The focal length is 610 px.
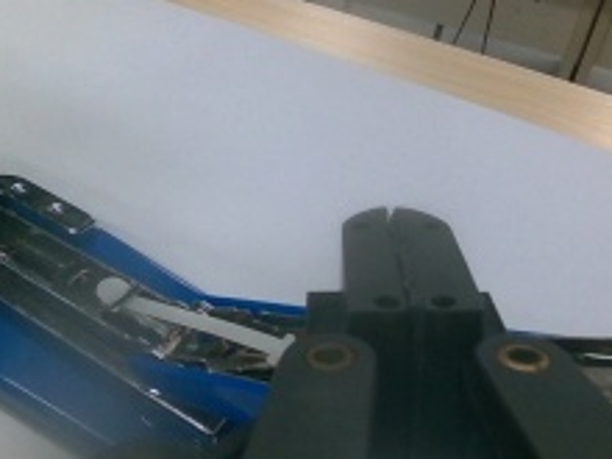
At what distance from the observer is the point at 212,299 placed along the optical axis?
0.17 meters

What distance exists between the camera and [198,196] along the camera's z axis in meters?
0.23

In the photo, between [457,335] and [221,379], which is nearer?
[457,335]

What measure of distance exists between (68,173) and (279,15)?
0.22 m

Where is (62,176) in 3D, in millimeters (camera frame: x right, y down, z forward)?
(-91, -20, 231)

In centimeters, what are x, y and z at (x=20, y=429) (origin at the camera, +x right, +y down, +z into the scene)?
(-7.1, 5.0, 15.5)

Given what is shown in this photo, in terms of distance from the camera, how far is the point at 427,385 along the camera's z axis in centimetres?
7.6

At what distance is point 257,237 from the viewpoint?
0.696 feet

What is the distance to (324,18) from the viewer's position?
404 millimetres

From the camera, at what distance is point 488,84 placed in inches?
13.75

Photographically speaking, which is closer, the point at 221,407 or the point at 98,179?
the point at 221,407

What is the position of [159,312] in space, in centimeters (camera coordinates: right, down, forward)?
(-3.4, 2.0, 14.4)

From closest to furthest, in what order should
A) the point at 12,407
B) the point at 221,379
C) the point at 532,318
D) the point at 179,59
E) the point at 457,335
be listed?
the point at 457,335, the point at 221,379, the point at 12,407, the point at 532,318, the point at 179,59

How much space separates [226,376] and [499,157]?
180 millimetres

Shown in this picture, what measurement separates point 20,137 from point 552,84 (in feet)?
0.94

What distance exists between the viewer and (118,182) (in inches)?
9.05

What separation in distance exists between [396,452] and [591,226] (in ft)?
0.59

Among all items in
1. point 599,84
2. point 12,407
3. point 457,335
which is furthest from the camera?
point 599,84

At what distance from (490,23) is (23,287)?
1350mm

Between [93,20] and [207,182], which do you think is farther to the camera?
[93,20]

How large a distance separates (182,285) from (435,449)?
4.43 inches

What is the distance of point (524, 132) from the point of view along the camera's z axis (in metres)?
0.27

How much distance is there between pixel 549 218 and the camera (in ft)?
0.75
